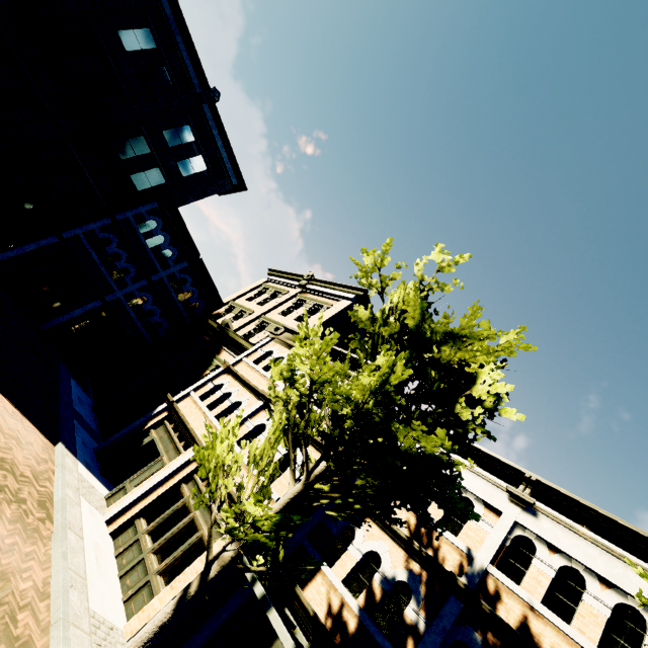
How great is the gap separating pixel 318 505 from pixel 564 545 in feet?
21.0

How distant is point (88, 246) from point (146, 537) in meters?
16.4

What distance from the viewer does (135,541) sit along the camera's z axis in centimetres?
932

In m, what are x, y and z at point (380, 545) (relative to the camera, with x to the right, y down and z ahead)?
(1.53, 6.01, 8.80)

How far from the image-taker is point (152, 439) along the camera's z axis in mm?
12984

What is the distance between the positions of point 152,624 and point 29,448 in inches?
263

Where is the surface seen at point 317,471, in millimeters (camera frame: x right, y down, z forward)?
(-136, 3051, 6711)

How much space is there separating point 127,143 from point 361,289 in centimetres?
1653

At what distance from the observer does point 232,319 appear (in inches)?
890

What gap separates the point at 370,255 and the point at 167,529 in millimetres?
9739

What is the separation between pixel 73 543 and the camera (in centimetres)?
761

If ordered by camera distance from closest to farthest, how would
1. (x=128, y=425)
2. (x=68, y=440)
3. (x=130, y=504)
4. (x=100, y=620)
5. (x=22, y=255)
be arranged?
(x=100, y=620), (x=130, y=504), (x=68, y=440), (x=128, y=425), (x=22, y=255)

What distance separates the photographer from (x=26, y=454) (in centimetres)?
852

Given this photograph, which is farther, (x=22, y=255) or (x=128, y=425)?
(x=22, y=255)

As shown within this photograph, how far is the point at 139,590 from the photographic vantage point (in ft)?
26.7

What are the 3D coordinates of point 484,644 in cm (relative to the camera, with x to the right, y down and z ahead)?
(333, 665, 672)

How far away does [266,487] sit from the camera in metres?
5.60

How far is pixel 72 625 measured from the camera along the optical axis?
19.5 ft

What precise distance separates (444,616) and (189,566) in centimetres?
612

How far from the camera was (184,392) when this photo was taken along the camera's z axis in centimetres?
1473

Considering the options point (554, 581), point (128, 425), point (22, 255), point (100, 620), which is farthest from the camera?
point (22, 255)

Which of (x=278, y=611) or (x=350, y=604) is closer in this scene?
(x=278, y=611)

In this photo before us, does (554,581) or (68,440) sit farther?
(68,440)
